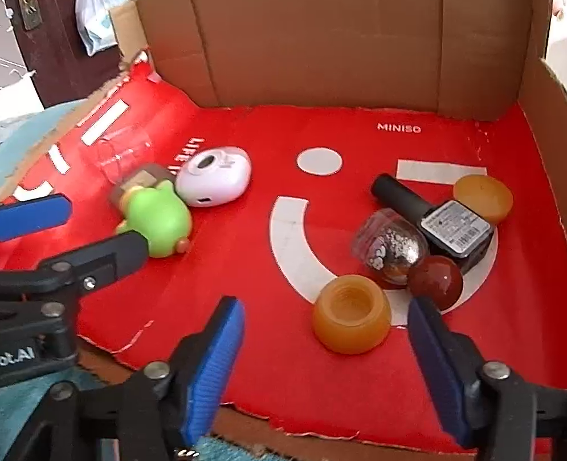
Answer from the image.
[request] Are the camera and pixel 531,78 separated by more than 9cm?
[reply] Yep.
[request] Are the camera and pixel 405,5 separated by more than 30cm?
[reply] Nope.
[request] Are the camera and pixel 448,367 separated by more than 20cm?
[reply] Nope.
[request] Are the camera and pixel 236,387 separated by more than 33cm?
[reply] Nope.
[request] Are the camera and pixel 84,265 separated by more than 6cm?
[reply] Yep.
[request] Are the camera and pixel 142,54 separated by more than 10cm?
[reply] Yep.
